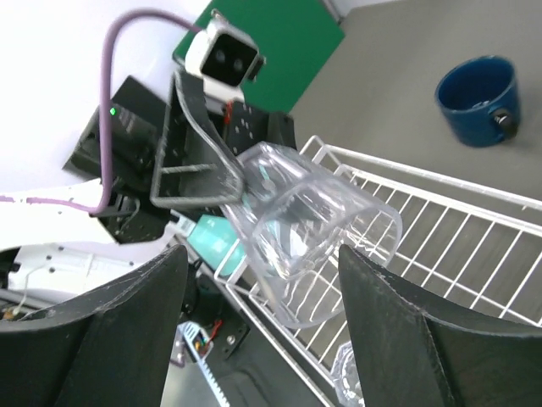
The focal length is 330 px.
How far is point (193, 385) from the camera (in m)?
0.586
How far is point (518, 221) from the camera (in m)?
0.374
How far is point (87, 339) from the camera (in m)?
0.065
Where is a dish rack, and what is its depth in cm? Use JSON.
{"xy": [471, 243], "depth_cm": 40.6}
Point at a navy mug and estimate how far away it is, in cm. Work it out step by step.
Pixel: (477, 97)
Endpoints: (467, 61), (495, 144)
Apparent size = √((495 - 467)² + (144 - 61)²) = 88 px
Actual size ≈ 11.6 cm
Depth = focal length · actual size / apparent size = 330 · 11.6 / 88 = 43.5 cm
